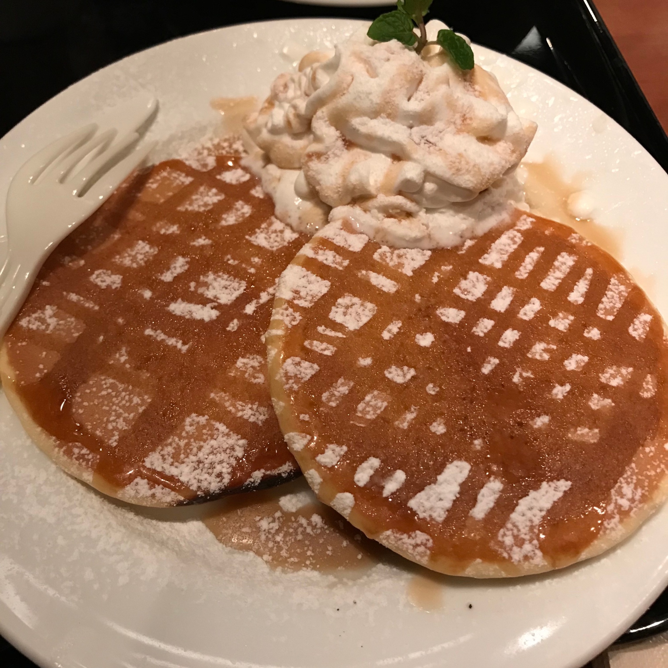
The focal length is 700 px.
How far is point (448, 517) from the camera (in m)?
0.172
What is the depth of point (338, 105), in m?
0.202
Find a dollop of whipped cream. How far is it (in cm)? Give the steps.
Pixel: (390, 145)
Opposite edges: (246, 127), (520, 159)
Apparent span = sqrt((520 - 246)**2 + (159 - 127)**2) = 276 px
True span ~ 8.0 cm
Depth = focal length * true span / apparent span = 700 * 8.0 / 276 = 20.3 cm
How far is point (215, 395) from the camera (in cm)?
18.7
